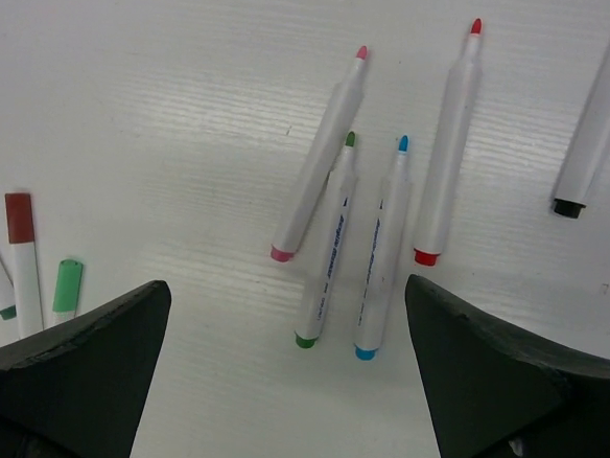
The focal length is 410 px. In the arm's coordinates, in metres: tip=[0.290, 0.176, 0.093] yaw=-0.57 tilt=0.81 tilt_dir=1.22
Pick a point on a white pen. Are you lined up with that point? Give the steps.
White pen: at (393, 210)
Where the gripper would land if lowered straight down: (320, 259)
Gap right in the picture ≈ 0.037 m
Gap up in the picture ≈ 0.025 m
Picture right, in the arm's axes = (cos(yaw), sin(yaw)) = (cos(-0.57), sin(-0.57)) = (0.842, -0.540)
Picture up, in the arm's axes = (-sin(yaw), cos(yaw)) = (0.540, 0.842)
Move = gap right × picture right + gap up × picture up = 0.037 × (0.842, -0.540) + 0.025 × (0.540, 0.842) = (0.045, 0.001) m
Target = tip + move = (0.290, 0.176) + (0.045, 0.001) = (0.335, 0.177) m
Length of the move = √(0.045² + 0.001²) = 0.045 m
Lined up (within 0.02 m)? 0.045 ≥ 0.02, so no
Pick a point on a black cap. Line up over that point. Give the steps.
Black cap: at (568, 209)
Where the gripper would land if lowered straight down: (320, 259)
Gap right in the picture ≈ 0.113 m
Gap up in the picture ≈ 0.025 m
Picture right, in the arm's axes = (cos(yaw), sin(yaw)) = (cos(-0.57), sin(-0.57)) = (0.842, -0.540)
Picture up, in the arm's axes = (-sin(yaw), cos(yaw)) = (0.540, 0.842)
Move = gap right × picture right + gap up × picture up = 0.113 × (0.842, -0.540) + 0.025 × (0.540, 0.842) = (0.109, -0.040) m
Target = tip + move = (0.290, 0.176) + (0.109, -0.040) = (0.399, 0.136) m
Length of the move = √(0.109² + (-0.040)²) = 0.116 m
Lined up before moving (within 0.02 m)? 0.116 ≥ 0.02, so no
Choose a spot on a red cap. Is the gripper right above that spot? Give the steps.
Red cap: at (19, 202)
Where the gripper would land if lowered straight down: (320, 259)
Gap right in the picture ≈ -0.182 m
Gap up in the picture ≈ 0.032 m
Picture right, in the arm's axes = (cos(yaw), sin(yaw)) = (cos(-0.57), sin(-0.57)) = (0.842, -0.540)
Picture up, in the arm's axes = (-sin(yaw), cos(yaw)) = (0.540, 0.842)
Move = gap right × picture right + gap up × picture up = -0.182 × (0.842, -0.540) + 0.032 × (0.540, 0.842) = (-0.136, 0.125) m
Target = tip + move = (0.290, 0.176) + (-0.136, 0.125) = (0.154, 0.301) m
Length of the move = √((-0.136)² + 0.125²) = 0.185 m
Lined up (within 0.02 m)? 0.185 ≥ 0.02, so no
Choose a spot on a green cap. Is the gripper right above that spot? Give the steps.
Green cap: at (70, 272)
Where the gripper would land if lowered straight down: (320, 259)
Gap right in the picture ≈ -0.152 m
Gap up in the picture ≈ -0.011 m
Picture right, in the arm's axes = (cos(yaw), sin(yaw)) = (cos(-0.57), sin(-0.57)) = (0.842, -0.540)
Picture up, in the arm's axes = (-sin(yaw), cos(yaw)) = (0.540, 0.842)
Move = gap right × picture right + gap up × picture up = -0.152 × (0.842, -0.540) + (-0.011) × (0.540, 0.842) = (-0.134, 0.073) m
Target = tip + move = (0.290, 0.176) + (-0.134, 0.073) = (0.156, 0.249) m
Length of the move = √((-0.134)² + 0.073²) = 0.153 m
Lined up (within 0.02 m)? 0.153 ≥ 0.02, so no
